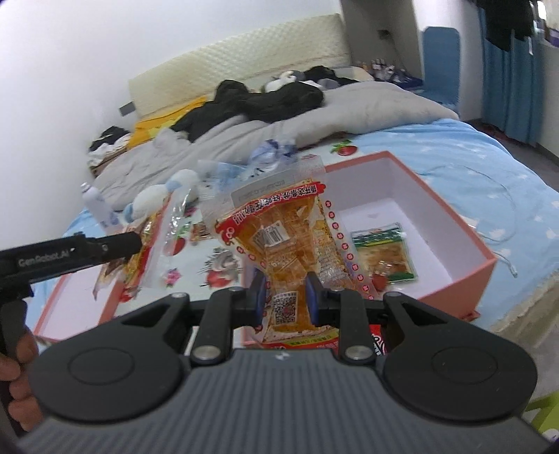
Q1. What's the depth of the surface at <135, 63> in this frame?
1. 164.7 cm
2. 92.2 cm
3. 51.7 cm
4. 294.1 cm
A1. 1

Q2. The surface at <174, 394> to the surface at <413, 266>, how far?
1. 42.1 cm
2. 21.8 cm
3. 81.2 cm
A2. 1

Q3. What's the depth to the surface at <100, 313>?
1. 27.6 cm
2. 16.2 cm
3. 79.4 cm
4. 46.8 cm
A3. 4

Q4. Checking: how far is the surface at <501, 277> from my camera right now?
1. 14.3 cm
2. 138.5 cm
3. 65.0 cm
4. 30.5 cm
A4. 4

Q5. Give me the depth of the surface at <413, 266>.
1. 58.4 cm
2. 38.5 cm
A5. 2

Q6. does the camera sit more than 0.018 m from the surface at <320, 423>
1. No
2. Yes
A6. 2

